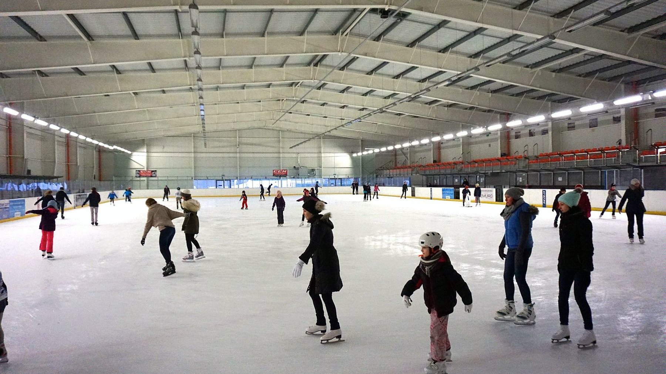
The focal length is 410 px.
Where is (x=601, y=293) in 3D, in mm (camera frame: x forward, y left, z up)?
(5410, -3588, -1420)

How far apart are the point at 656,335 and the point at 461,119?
28878 millimetres

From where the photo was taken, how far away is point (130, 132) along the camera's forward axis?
118 feet

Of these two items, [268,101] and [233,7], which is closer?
[233,7]

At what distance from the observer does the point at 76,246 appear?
10359mm

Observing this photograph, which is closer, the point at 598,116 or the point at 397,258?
the point at 397,258

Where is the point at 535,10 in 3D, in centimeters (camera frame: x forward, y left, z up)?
(1429, -713, 623)

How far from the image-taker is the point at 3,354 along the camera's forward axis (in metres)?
3.50

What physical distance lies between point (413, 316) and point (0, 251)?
10.1 m

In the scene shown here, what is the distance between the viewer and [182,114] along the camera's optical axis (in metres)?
31.2

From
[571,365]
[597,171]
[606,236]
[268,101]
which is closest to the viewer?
[571,365]

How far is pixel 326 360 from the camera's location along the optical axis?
342 centimetres

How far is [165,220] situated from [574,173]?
25.7 m

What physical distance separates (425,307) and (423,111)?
27.9 meters

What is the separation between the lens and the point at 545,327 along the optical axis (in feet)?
13.8

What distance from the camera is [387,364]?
334 cm

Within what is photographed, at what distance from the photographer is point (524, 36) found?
17.3m

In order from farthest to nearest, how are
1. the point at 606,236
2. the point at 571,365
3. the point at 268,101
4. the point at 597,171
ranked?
1. the point at 268,101
2. the point at 597,171
3. the point at 606,236
4. the point at 571,365

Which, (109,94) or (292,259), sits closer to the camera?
(292,259)

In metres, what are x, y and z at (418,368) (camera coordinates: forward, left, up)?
(3.28, -0.69, -1.47)

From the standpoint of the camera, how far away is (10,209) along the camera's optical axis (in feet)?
58.4

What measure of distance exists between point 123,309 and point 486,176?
1247 inches

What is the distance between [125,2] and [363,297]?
11036mm
